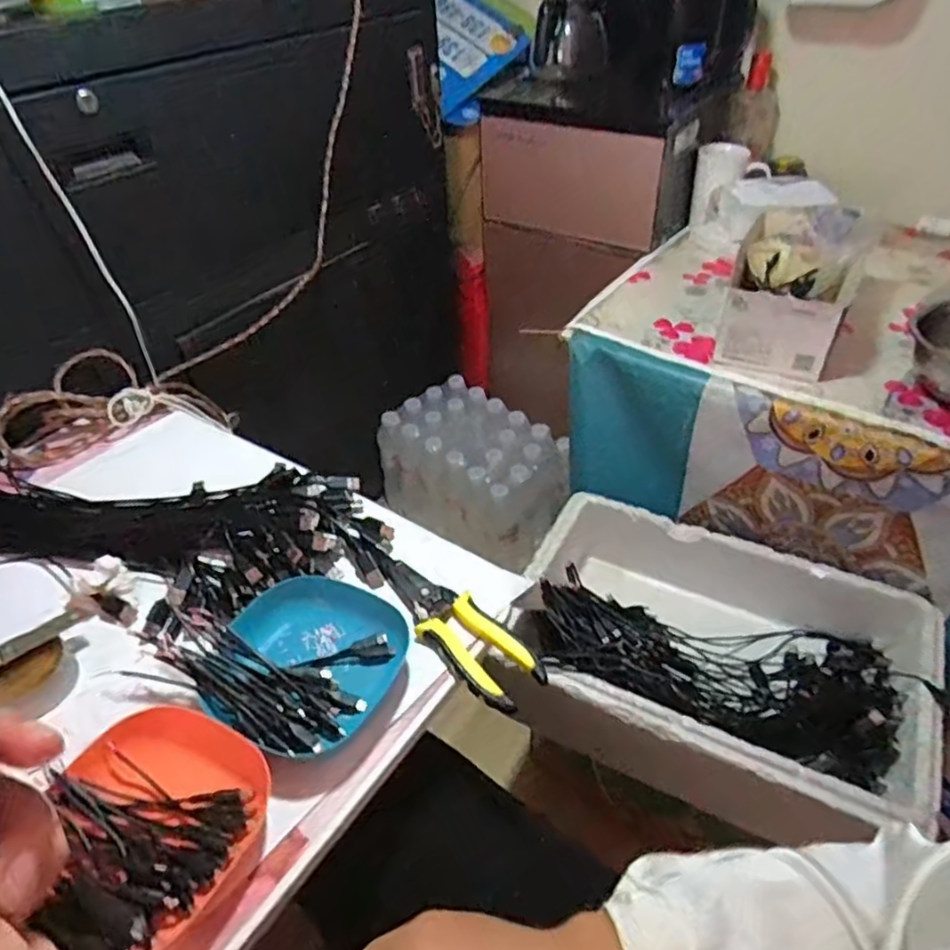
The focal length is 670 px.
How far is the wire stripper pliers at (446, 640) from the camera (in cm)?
54.4
